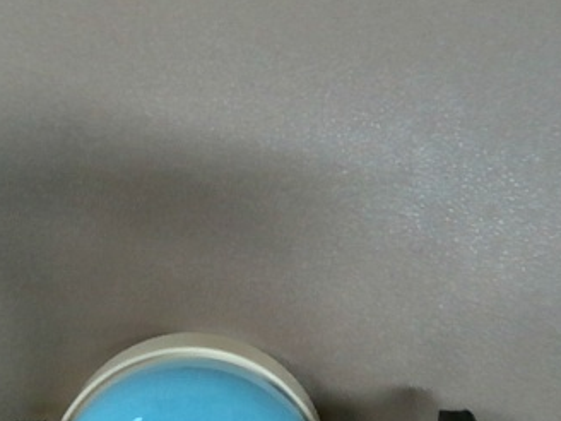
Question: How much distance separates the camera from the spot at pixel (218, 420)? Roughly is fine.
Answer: about 13 centimetres

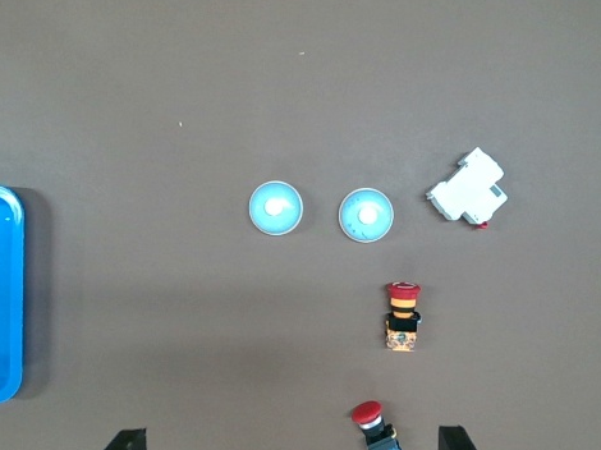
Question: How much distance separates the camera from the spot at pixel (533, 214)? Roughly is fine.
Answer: about 58 centimetres

